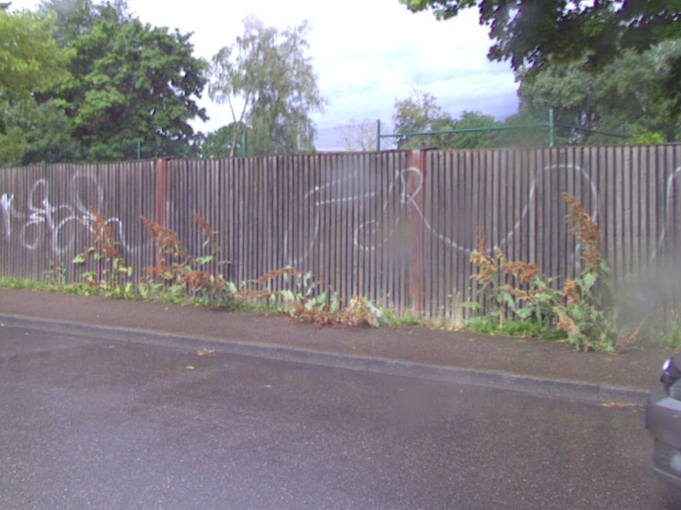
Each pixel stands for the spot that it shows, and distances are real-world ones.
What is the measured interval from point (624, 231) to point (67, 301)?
7.49 metres

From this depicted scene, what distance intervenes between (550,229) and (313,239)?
116 inches

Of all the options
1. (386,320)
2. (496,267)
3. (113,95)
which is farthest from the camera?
(113,95)

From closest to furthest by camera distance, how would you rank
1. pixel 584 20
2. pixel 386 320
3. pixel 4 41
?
pixel 386 320 < pixel 584 20 < pixel 4 41

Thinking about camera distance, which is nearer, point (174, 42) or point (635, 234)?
point (635, 234)

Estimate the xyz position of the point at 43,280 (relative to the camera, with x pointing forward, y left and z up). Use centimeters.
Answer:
(1338, 494, -44)

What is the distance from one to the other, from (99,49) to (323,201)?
5772 centimetres

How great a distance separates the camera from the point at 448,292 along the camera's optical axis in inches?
408

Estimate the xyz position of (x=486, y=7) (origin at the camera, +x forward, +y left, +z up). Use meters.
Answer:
(15.33, -2.57, 4.34)

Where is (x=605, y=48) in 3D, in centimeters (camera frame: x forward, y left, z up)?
(1695, -504, 392)

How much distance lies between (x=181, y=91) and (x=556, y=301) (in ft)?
216

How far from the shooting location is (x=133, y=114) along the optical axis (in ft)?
205

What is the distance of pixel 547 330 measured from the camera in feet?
31.6

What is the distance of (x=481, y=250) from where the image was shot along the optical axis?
10190 millimetres

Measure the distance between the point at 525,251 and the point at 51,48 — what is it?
46.0ft

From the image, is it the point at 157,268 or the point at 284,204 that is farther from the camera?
the point at 157,268

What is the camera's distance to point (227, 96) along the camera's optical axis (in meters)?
77.9

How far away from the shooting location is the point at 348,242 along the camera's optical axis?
1092cm

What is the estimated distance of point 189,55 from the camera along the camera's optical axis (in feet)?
221

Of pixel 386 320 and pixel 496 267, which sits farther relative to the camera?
pixel 386 320

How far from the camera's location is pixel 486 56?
18081 millimetres

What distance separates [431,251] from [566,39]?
809 cm

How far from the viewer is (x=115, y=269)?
41.3ft
